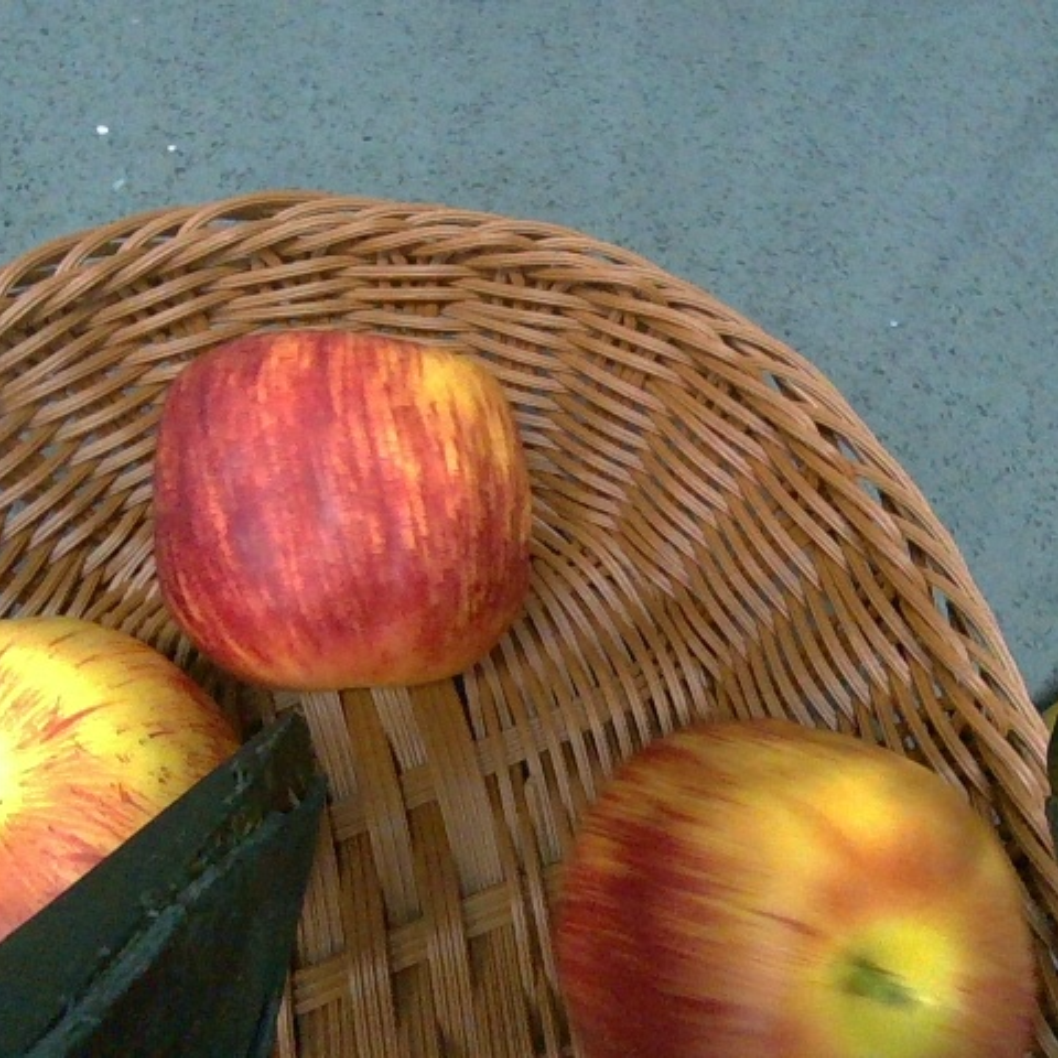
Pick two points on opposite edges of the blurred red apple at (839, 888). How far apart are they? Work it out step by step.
Real size ≈ 7.1 cm
Endpoints: (560, 888), (1017, 888)
Apparent size = 1017 − 560 = 457 px
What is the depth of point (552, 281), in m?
0.197
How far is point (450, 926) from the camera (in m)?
0.181
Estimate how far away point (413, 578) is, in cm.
14.7
